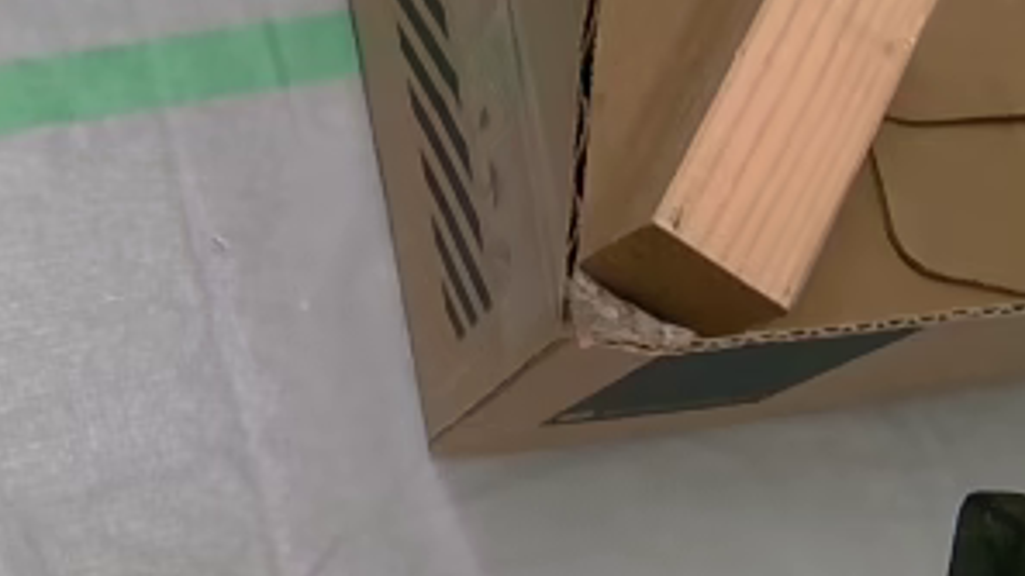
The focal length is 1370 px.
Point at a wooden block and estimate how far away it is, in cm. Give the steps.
Position in the image: (823, 12)
Edge pixels: (718, 31), (884, 108)
Size in pixels = sqrt((884 - 718)**2 + (108 - 31)**2) = 183 px
Actual size ~ 3.9 cm
Distance = focal length * actual size / size in pixels = 1370 * 3.9 / 183 = 29.2 cm
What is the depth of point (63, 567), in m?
0.302
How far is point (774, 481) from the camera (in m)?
0.333
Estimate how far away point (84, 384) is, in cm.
31.4
